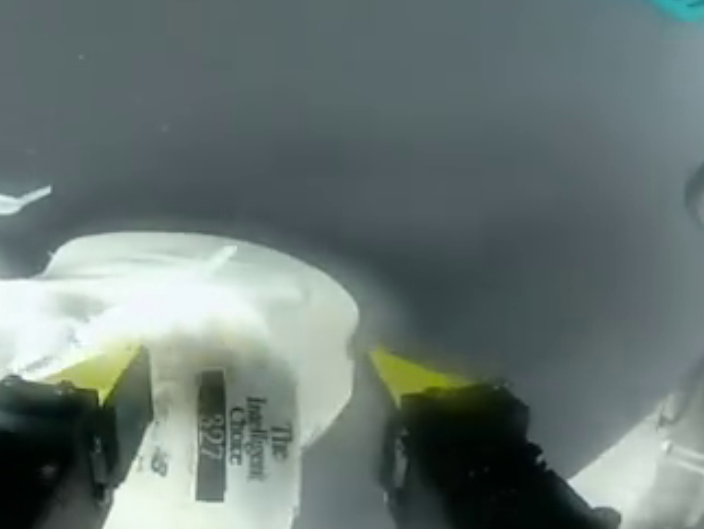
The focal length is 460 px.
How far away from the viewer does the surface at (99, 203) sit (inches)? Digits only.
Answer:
6.4
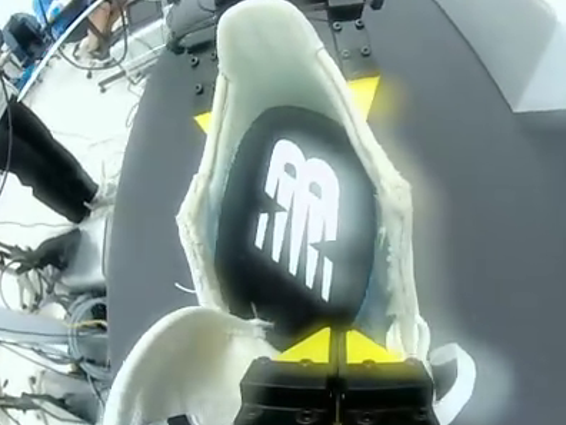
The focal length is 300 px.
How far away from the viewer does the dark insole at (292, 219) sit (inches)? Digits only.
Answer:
4.9
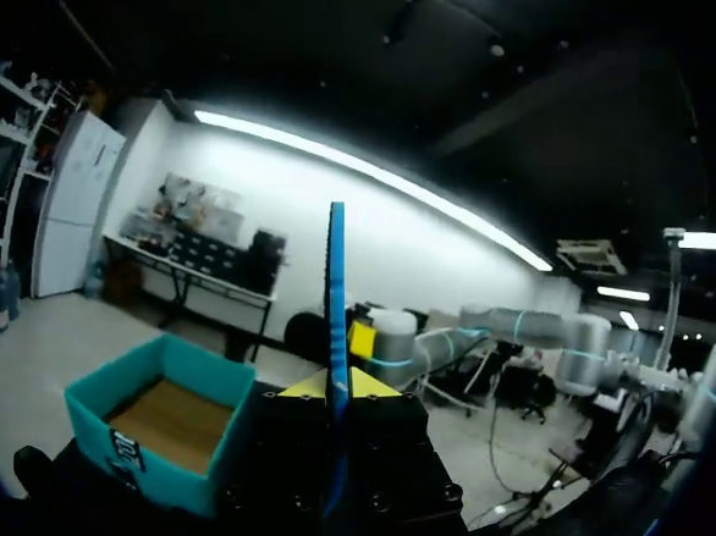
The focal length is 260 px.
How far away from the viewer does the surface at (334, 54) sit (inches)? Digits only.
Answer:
76.2
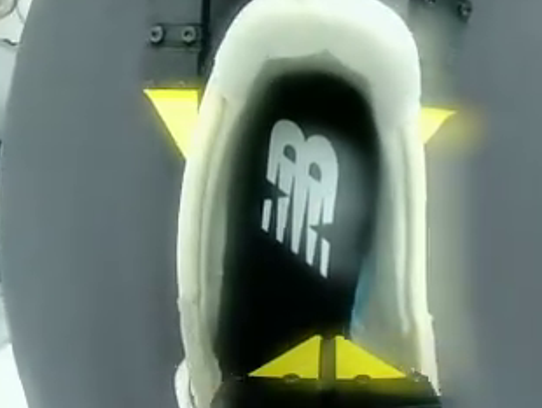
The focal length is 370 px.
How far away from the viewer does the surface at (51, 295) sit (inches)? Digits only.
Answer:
7.8
